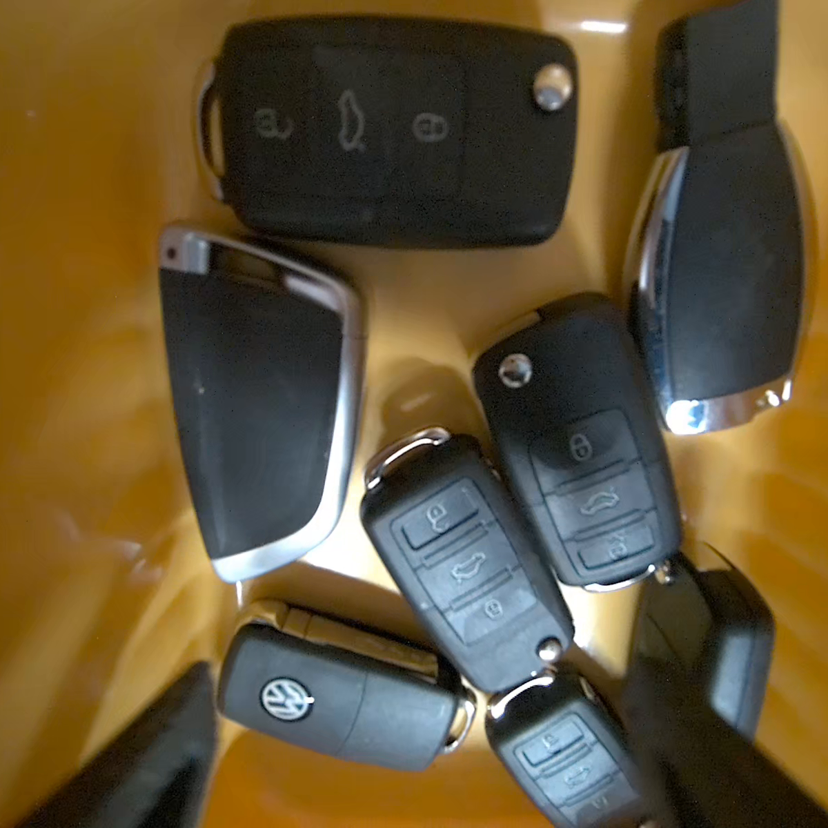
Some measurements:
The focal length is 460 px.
The gripper backs away from the round logo by moving to the right.
The vertical direction in the picture that takes the long black car key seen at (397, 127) to the round logo is down.
the long black car key is the destination; in depth from the camera, the round logo goes closer
